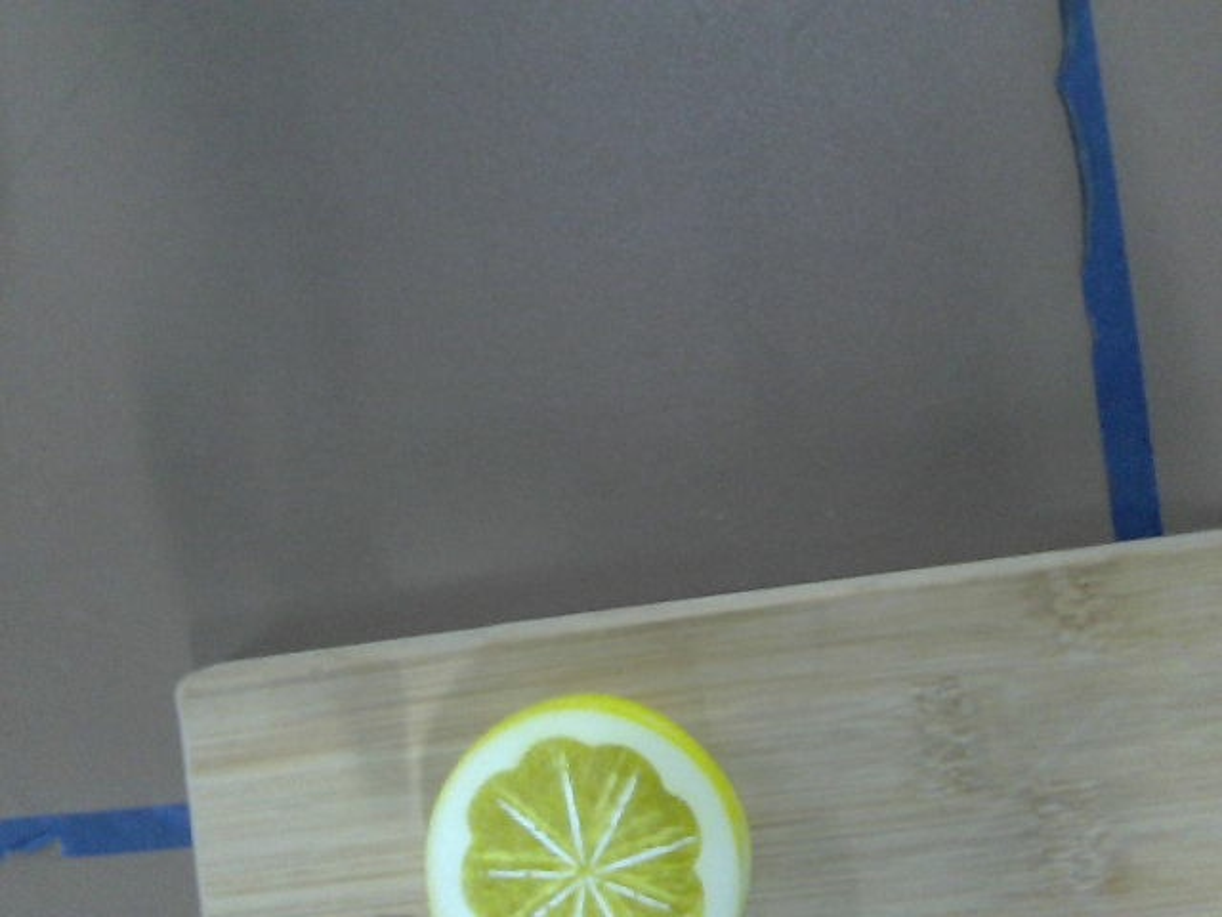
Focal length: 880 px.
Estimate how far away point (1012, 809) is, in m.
0.170
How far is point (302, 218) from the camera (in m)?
0.204
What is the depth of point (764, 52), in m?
0.197
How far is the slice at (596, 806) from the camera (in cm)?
16.0
